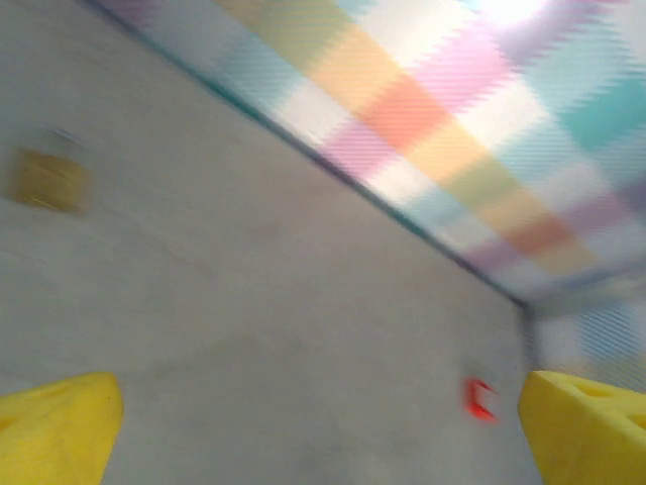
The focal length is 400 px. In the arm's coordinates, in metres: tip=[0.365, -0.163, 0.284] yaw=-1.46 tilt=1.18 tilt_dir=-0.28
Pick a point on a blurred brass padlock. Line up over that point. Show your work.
Blurred brass padlock: pixel (45, 180)
Spot straight below the gripper: (48, 460)
Offset right in the picture ≈ -0.066 m
Offset up in the picture ≈ 0.192 m
Picture right, in the arm's axes = (cos(yaw), sin(yaw)) = (cos(-1.46), sin(-1.46)) = (0.111, -0.994)
Picture up, in the arm's axes = (-sin(yaw), cos(yaw)) = (0.994, 0.111)
Move = offset right · picture right + offset up · picture up = -0.066 · (0.111, -0.994) + 0.192 · (0.994, 0.111) = (0.184, 0.087) m
Goal = tip + move = (0.365, -0.163) + (0.184, 0.087) = (0.549, -0.076) m
Distance to move = √(0.184² + 0.087²) = 0.204 m
Lined up already (within 0.02 m)? 0.204 ≥ 0.02, so no
